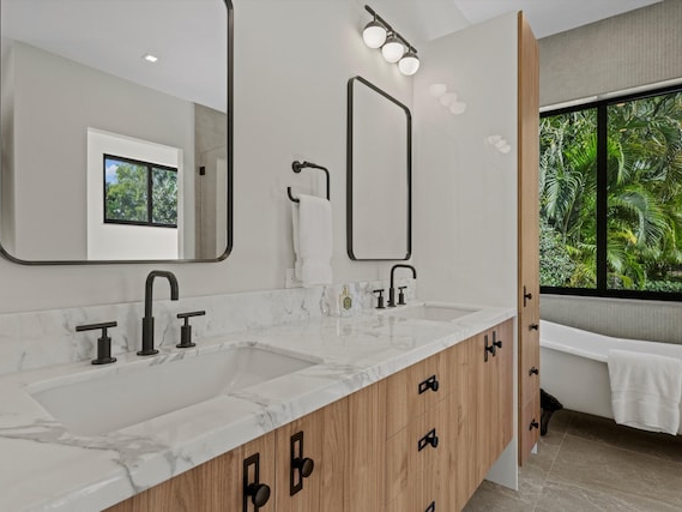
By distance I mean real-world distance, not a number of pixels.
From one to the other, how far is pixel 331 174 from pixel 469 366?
981mm

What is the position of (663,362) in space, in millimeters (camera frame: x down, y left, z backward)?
(582, -1759, -2186)

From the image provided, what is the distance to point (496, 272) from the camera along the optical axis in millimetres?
2152

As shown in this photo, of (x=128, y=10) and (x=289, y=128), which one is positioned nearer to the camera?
(x=128, y=10)

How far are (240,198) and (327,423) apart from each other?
828 mm

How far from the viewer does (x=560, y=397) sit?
2.57 m

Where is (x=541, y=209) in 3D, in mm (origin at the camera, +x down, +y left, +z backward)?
(-422, -1811, -3647)

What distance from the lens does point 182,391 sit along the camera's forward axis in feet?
3.47

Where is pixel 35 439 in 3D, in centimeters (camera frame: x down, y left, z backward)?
(25, 42, -57)

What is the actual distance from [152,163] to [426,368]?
3.25 ft

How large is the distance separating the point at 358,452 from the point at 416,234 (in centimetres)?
165

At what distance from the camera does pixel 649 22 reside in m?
2.99

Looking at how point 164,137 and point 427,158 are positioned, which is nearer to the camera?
point 164,137

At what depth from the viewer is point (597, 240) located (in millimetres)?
3376

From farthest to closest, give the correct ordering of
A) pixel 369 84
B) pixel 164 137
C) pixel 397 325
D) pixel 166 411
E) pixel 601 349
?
pixel 601 349
pixel 369 84
pixel 397 325
pixel 164 137
pixel 166 411

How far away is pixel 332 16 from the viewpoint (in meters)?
1.82

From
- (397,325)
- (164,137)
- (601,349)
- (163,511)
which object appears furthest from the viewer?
(601,349)

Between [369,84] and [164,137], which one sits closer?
[164,137]

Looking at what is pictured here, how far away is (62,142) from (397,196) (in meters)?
1.64

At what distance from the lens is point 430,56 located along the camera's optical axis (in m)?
2.39

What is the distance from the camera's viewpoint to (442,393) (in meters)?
1.33

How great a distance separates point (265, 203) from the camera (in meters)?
1.48

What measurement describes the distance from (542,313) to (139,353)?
3372 mm
